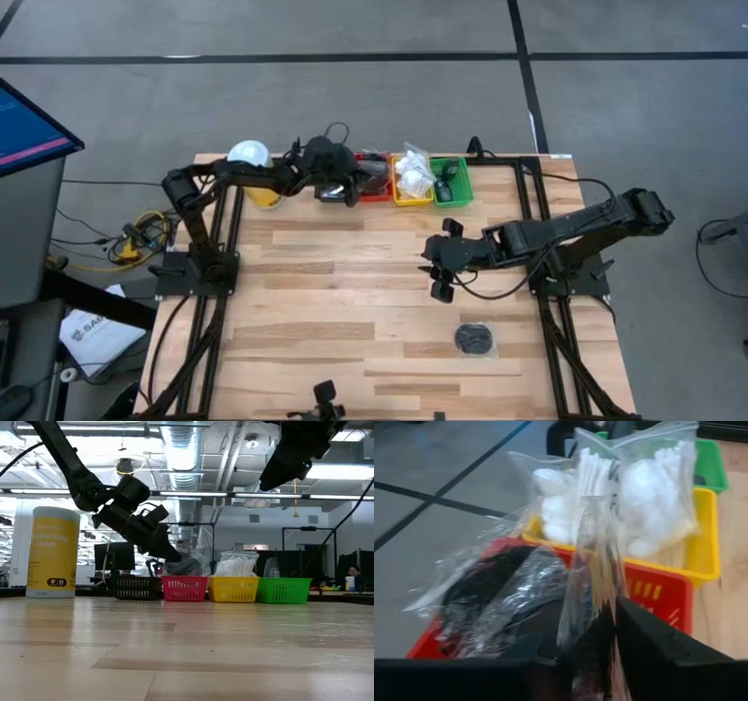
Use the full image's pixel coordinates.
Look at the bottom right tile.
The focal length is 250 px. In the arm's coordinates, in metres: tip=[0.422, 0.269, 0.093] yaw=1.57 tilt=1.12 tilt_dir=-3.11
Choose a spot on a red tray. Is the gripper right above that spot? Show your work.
Red tray: pixel (657, 592)
Spot straight below the gripper: (599, 685)
Offset right in the picture ≈ 0.045 m
Offset up in the picture ≈ 0.051 m
Picture right, in the arm's axes = (cos(yaw), sin(yaw)) = (cos(1.57), sin(1.57)) = (0.001, 1.000)
Picture up, in the arm's axes = (-sin(yaw), cos(yaw)) = (-1.000, 0.001)
Move = offset right * picture right + offset up * picture up = 0.045 * (0.001, 1.000) + 0.051 * (-1.000, 0.001) = (-0.051, 0.045) m
Target = tip + move = (0.422, 0.269) + (-0.051, 0.045) = (0.371, 0.314) m
Length of the move = sqrt((-0.051)^2 + 0.045^2) = 0.068 m
Lined up (within 0.02 m)? 0.068 >= 0.02, so no
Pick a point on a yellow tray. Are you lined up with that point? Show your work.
Yellow tray: pixel (699, 537)
Spot straight below the gripper: (599, 685)
Offset right in the picture ≈ 0.094 m
Offset up in the picture ≈ 0.107 m
Picture right, in the arm's axes = (cos(yaw), sin(yaw)) = (cos(1.57), sin(1.57)) = (0.001, 1.000)
Picture up, in the arm's axes = (-sin(yaw), cos(yaw)) = (-1.000, 0.001)
Move = offset right * picture right + offset up * picture up = 0.094 * (0.001, 1.000) + 0.107 * (-1.000, 0.001) = (-0.107, 0.094) m
Target = tip + move = (0.422, 0.269) + (-0.107, 0.094) = (0.315, 0.363) m
Length of the move = sqrt((-0.107)^2 + 0.094^2) = 0.142 m
Lined up (within 0.02 m)? 0.142 >= 0.02, so no
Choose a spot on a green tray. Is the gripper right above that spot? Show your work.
Green tray: pixel (711, 464)
Spot straight below the gripper: (599, 685)
Offset right in the picture ≈ 0.143 m
Offset up in the picture ≈ 0.223 m
Picture right, in the arm's axes = (cos(yaw), sin(yaw)) = (cos(1.57), sin(1.57)) = (0.001, 1.000)
Picture up, in the arm's axes = (-sin(yaw), cos(yaw)) = (-1.000, 0.001)
Move = offset right * picture right + offset up * picture up = 0.143 * (0.001, 1.000) + 0.223 * (-1.000, 0.001) = (-0.223, 0.143) m
Target = tip + move = (0.422, 0.269) + (-0.223, 0.143) = (0.199, 0.412) m
Length of the move = sqrt((-0.223)^2 + 0.143^2) = 0.265 m
Lined up (within 0.02 m)? 0.265 >= 0.02, so no
